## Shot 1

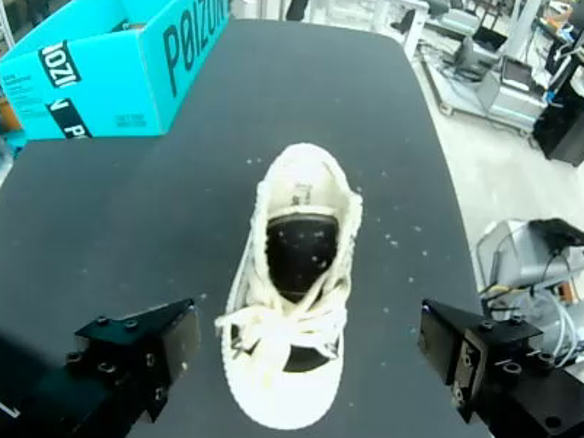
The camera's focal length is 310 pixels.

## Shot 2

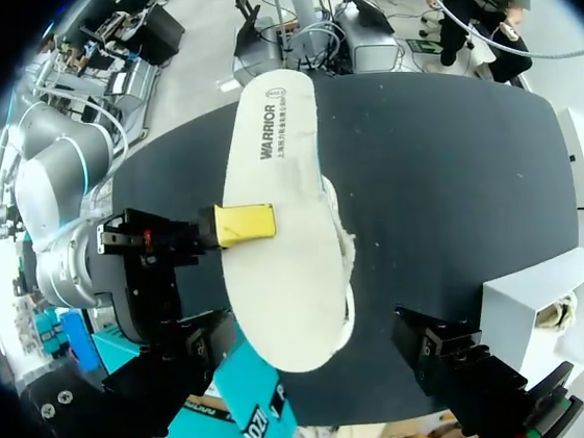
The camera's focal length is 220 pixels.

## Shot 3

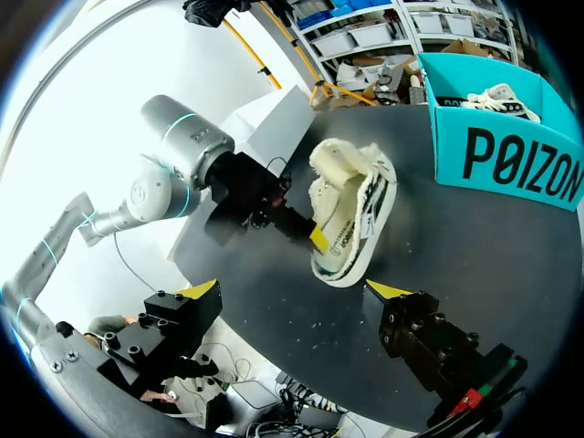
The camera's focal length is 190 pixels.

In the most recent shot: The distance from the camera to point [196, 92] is 50.1 inches.
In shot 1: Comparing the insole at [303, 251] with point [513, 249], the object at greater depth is point [513, 249].
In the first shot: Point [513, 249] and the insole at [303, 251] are 37.8 inches apart.
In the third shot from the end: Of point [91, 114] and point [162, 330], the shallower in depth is point [162, 330].
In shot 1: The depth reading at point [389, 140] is 16.3 inches.
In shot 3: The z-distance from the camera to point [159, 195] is 9.5 inches.
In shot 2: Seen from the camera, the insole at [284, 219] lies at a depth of 5.8 inches.
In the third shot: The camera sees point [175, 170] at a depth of 9.1 inches.
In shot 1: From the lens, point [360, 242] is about 12.6 inches away.
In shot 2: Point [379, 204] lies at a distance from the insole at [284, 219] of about 7.9 inches.
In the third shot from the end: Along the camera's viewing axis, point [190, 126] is 15.3 inches out.
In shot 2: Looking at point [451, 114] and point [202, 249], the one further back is point [451, 114].
